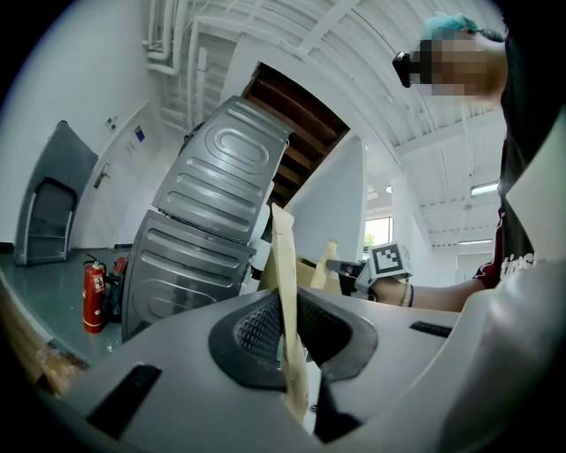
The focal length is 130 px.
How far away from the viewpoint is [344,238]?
1120 mm

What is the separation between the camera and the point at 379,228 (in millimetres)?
3432

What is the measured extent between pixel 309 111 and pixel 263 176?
3.976ft

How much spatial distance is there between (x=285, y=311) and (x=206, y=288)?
1.883 feet

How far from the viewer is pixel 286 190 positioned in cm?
205.3

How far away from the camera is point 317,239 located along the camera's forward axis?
1.43m

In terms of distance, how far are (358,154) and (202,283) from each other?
1795 millimetres

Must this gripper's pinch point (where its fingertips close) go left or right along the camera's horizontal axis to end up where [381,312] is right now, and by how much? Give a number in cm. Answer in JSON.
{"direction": "right", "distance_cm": 4.3}

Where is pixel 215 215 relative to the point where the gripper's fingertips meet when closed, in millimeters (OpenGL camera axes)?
(-313, 93, -438)

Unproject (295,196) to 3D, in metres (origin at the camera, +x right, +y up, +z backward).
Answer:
(0.189, 0.469, -2.226)

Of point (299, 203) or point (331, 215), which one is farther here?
point (299, 203)

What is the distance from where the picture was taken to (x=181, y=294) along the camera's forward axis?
1.443 feet

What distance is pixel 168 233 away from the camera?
0.44 m

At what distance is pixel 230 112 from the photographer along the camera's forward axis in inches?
23.88

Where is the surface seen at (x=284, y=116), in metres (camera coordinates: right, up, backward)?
(-0.005, 1.280, -1.324)

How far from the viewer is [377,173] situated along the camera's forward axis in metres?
1.78

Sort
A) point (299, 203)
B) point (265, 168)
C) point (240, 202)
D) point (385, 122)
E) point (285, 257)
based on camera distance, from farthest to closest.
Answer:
point (299, 203), point (385, 122), point (265, 168), point (240, 202), point (285, 257)

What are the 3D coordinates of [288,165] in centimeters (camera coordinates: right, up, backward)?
(5.7, 82.6, -178.7)

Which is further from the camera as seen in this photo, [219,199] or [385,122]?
[385,122]

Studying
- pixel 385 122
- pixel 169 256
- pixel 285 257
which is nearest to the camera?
pixel 285 257

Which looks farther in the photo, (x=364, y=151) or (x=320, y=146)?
(x=320, y=146)

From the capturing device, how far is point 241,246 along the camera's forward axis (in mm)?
595

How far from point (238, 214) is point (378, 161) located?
76.63 inches

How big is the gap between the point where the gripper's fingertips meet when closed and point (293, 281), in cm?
1.8

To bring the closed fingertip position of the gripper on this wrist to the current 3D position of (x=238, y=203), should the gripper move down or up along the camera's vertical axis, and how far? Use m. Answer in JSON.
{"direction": "up", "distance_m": 0.155}

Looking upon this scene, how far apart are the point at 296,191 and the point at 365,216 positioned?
112.5cm

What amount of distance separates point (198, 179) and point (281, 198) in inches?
64.64
